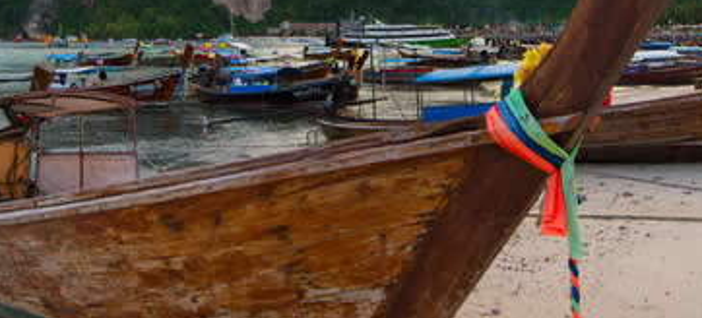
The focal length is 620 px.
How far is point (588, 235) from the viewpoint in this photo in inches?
255

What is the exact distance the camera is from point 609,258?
5.74 meters

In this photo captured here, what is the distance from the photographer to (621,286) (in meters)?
5.10

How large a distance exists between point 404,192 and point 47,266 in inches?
89.0

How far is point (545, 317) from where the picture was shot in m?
4.65

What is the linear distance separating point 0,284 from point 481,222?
325 cm

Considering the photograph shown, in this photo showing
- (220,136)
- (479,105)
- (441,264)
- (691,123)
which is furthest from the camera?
(220,136)

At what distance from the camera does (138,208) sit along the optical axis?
2.89 m

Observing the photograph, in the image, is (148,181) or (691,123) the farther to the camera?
(691,123)

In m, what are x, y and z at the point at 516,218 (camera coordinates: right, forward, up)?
(0.66, 2.61, -0.23)

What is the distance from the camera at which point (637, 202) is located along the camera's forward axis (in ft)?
25.5

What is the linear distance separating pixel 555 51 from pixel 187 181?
167 cm

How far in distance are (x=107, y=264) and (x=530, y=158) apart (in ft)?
7.25

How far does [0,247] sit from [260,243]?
6.59ft

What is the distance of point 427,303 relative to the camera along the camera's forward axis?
9.35 ft

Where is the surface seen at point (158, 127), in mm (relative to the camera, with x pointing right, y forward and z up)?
(-6625, 20502, 1099)

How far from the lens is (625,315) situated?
4584 mm

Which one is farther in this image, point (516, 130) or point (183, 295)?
point (183, 295)

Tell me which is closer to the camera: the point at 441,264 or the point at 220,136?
the point at 441,264

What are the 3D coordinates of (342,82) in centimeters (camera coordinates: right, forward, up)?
(-41, 2346, 295)

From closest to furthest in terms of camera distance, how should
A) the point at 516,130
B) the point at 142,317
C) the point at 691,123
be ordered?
the point at 516,130
the point at 142,317
the point at 691,123

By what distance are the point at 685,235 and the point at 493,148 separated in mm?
4719

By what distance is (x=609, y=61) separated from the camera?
2.15 meters
